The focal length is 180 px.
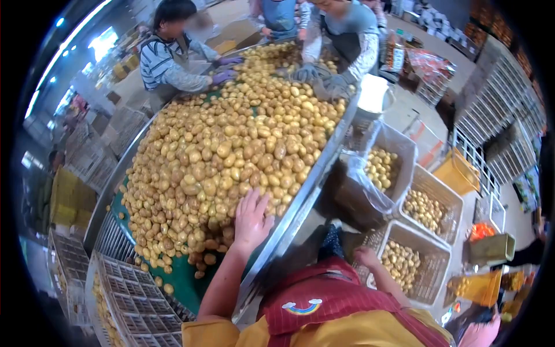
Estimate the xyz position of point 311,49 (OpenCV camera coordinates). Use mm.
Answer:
(158, -717, 800)

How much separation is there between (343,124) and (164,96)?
3.208 ft

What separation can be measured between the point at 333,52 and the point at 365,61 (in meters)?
0.354

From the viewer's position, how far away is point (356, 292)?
252 mm

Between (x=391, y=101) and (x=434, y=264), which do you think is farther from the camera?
(x=391, y=101)

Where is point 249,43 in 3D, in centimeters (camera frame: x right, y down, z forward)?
(-38.5, -153.1, 158.9)

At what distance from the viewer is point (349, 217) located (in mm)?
1200

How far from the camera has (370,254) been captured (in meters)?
0.512

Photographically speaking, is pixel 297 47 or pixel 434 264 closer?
pixel 434 264

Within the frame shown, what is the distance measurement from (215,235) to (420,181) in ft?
4.078

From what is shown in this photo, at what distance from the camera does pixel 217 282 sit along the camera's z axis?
34.6cm

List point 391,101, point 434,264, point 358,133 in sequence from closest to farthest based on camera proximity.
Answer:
point 434,264 < point 391,101 < point 358,133

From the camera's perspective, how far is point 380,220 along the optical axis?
1.001 metres

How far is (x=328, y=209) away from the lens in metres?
1.286

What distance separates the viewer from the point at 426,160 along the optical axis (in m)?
0.809

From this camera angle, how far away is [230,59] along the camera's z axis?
2.893 ft

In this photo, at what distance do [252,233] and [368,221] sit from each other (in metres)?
0.944

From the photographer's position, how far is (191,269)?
0.560 meters

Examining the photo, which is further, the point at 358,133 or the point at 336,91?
the point at 358,133

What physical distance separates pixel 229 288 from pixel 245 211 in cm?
20.5

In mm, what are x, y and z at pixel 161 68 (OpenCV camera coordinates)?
(-589, -522, 582)

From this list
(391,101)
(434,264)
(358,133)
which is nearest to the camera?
(434,264)

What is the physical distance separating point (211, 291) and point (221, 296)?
2.6 cm
